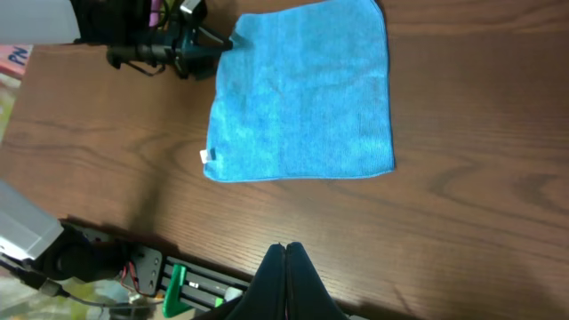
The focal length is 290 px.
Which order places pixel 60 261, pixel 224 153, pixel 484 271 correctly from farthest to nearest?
pixel 224 153 > pixel 60 261 > pixel 484 271

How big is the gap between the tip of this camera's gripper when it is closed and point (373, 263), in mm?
320

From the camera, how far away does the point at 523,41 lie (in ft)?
1.180

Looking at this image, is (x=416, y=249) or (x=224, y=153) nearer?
(x=416, y=249)

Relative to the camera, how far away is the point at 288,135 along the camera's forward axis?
452 mm

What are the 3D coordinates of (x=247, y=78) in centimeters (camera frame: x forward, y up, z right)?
(50.2, 13.9, -5.9)

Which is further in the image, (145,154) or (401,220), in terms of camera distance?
(145,154)

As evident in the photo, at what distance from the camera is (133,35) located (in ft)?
1.506

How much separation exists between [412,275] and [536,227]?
0.146 meters

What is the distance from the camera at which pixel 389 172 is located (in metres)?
0.388

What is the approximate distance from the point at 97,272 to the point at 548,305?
22.76 inches

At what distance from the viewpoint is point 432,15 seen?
40.8 cm

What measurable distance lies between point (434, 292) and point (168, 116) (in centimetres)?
51.5

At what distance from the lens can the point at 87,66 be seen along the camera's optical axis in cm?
68.6

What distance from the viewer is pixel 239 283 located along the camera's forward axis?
41.6 cm

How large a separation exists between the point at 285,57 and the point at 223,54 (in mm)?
126

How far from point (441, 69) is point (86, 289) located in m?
0.619

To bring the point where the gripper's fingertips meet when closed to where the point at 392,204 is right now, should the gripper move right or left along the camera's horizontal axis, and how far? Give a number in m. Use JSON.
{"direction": "right", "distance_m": 0.146}

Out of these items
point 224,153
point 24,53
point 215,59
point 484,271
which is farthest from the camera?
point 24,53

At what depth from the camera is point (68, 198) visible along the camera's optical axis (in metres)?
0.619

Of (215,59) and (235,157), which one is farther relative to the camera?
(215,59)

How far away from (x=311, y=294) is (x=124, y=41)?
504 mm

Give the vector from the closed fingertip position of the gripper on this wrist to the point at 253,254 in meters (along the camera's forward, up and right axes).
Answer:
(0.343, -0.111, -0.042)

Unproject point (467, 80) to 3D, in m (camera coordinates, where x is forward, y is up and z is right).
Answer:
(0.375, 0.102, 0.243)

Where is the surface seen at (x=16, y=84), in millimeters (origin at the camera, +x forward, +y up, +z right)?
(923, 238, -856)

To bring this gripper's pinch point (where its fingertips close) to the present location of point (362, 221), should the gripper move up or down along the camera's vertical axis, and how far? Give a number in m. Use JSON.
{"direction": "down", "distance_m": 0.050}

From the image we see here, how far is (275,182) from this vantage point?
0.447 metres
